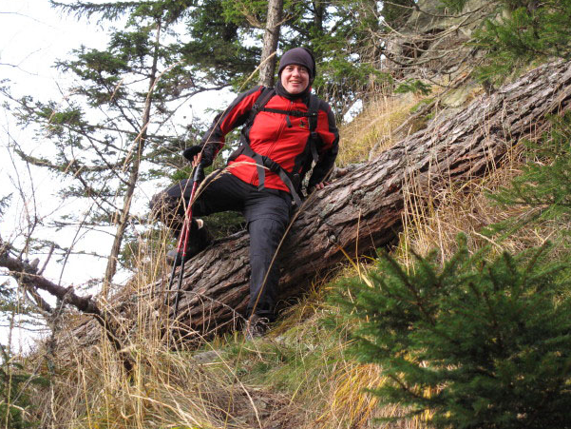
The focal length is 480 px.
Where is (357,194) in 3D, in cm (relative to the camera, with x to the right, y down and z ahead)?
(65, -18, 438)

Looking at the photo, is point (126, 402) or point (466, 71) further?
point (466, 71)

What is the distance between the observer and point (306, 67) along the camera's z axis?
14.2 ft

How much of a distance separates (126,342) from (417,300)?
1.73 m

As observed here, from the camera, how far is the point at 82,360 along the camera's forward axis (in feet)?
9.28

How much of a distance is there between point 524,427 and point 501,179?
3247 millimetres

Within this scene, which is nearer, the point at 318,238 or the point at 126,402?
the point at 126,402

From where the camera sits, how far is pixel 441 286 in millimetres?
1595

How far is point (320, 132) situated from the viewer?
14.6 feet

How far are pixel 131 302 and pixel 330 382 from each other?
47.2 inches

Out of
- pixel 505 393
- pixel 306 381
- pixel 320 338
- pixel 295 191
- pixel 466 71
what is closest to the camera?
pixel 505 393

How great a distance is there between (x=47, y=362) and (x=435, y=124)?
12.4 ft

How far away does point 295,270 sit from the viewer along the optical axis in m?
4.27

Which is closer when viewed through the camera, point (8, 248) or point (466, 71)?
point (8, 248)

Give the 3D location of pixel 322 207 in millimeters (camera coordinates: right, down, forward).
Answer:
(336, -60, 4385)

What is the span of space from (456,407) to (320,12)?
420 inches

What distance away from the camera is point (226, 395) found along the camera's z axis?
9.08 ft

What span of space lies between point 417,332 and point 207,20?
10.9 meters

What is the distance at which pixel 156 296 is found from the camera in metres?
2.80

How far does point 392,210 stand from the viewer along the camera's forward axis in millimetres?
4349

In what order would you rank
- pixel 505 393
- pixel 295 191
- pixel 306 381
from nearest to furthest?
pixel 505 393, pixel 306 381, pixel 295 191

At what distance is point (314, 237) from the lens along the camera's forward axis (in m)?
4.29

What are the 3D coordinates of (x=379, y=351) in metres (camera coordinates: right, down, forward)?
(0.30, 0.44, 1.56)
